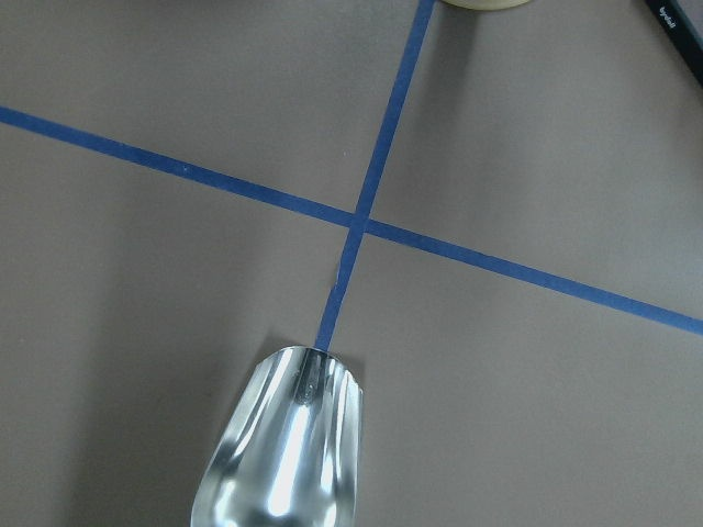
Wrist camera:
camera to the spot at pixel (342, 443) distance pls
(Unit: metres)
0.329 m
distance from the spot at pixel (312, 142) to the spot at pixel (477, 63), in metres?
0.123 m
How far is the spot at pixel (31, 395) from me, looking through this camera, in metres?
0.328 m
